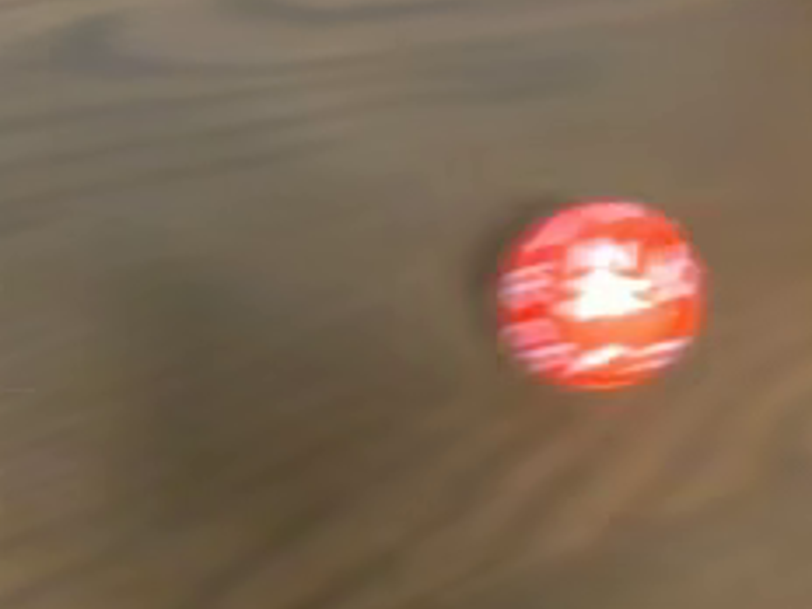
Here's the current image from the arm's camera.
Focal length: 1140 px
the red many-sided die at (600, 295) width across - 3 inches
